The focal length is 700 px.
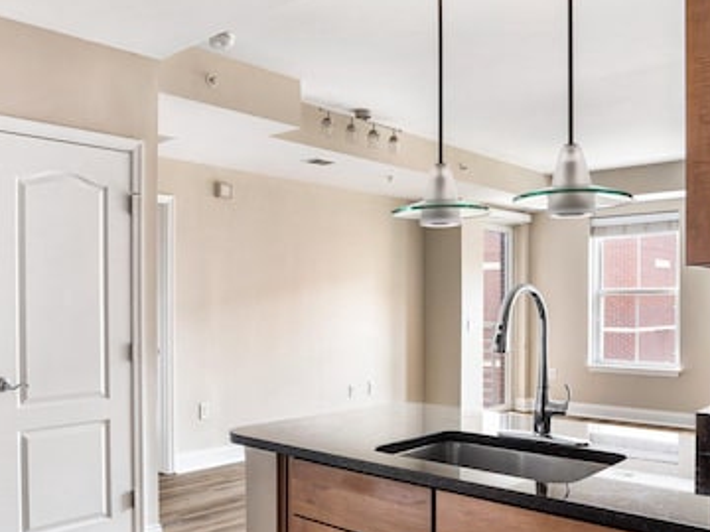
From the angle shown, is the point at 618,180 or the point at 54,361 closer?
the point at 54,361

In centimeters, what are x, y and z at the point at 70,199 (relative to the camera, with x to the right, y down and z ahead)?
(-133, -31, 317)

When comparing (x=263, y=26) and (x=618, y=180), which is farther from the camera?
(x=618, y=180)

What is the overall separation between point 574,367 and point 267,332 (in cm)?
374

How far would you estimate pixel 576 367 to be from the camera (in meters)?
7.73

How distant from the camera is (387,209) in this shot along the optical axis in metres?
7.03

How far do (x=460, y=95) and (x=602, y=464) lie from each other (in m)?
3.32

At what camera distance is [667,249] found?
24.0 ft

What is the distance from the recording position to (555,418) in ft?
7.30

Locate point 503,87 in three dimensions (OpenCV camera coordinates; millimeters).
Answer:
(936, -1135, 4576)

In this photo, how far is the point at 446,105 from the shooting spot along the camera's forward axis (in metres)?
4.95

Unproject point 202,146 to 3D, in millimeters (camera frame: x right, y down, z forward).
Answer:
(-1052, -814, 4728)

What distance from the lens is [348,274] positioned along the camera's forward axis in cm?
655

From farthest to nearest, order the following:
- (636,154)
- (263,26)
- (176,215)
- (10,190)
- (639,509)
1. (636,154)
2. (176,215)
3. (263,26)
4. (10,190)
5. (639,509)

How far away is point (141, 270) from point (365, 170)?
264 cm

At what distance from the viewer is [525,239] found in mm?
8122

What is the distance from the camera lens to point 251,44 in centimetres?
376

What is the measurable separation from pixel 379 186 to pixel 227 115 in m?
2.58

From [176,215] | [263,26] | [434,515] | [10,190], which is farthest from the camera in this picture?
[176,215]

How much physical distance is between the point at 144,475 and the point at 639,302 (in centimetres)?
570

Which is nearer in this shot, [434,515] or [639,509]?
[639,509]

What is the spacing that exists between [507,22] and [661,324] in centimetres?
476

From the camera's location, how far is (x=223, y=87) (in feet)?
12.8
